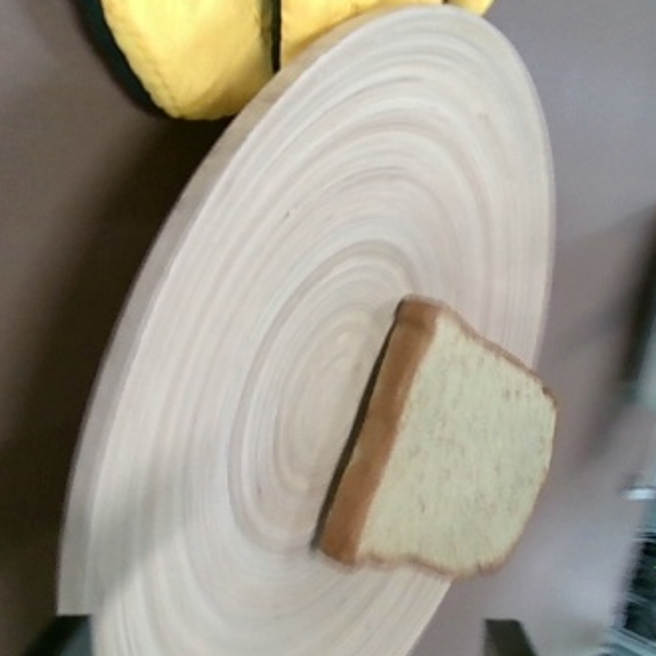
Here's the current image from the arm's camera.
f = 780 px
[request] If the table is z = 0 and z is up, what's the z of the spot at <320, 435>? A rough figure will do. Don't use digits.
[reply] Two centimetres
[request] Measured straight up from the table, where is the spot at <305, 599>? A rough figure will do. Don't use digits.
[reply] Two centimetres
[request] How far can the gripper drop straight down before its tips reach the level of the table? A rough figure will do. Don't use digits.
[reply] Nine centimetres
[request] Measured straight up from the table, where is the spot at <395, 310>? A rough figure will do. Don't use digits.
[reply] Two centimetres
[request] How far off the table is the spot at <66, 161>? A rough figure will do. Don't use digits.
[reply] Zero centimetres
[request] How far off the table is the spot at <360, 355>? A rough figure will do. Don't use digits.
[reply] Two centimetres
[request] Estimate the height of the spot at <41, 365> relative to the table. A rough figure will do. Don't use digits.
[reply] Zero centimetres
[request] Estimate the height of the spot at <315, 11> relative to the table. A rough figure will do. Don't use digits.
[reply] Three centimetres
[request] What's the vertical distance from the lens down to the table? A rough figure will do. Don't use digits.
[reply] Sixteen centimetres
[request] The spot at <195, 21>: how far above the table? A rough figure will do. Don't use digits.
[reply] Two centimetres
